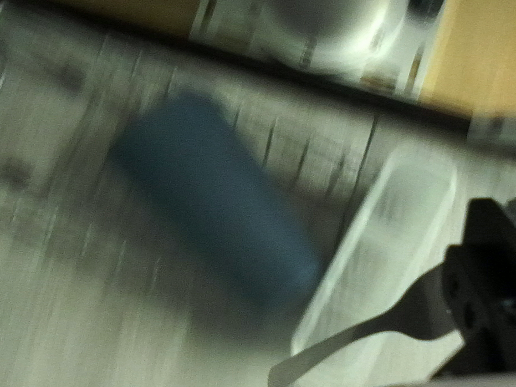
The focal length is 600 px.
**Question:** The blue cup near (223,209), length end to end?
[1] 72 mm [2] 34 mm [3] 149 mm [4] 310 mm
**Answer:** [3]

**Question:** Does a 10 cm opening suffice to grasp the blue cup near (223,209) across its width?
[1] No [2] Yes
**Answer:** [2]

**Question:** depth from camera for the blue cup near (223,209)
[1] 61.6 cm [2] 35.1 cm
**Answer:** [2]

